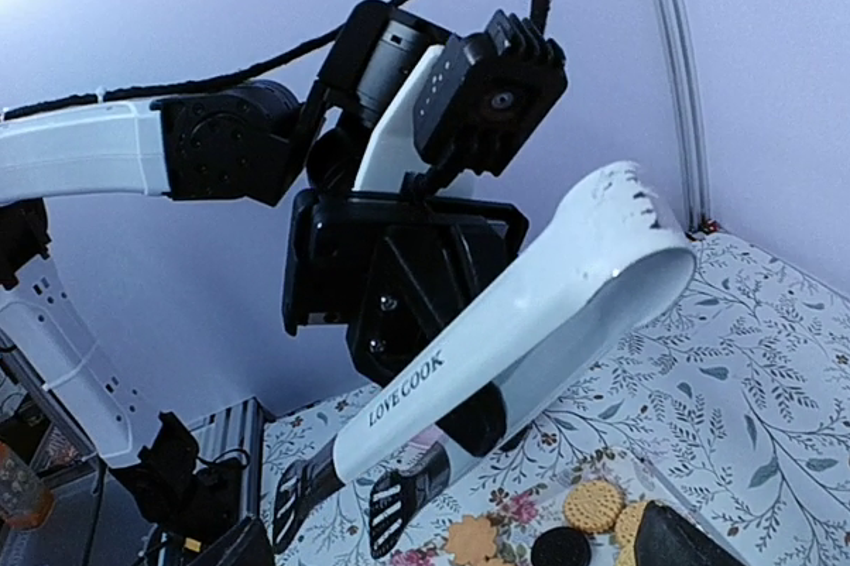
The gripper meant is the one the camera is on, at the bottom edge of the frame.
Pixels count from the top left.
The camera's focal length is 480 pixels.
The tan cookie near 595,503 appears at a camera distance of 35.0 centimetres.
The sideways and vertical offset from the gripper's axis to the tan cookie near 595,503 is 11.5 centimetres to the right and 21.2 centimetres down.
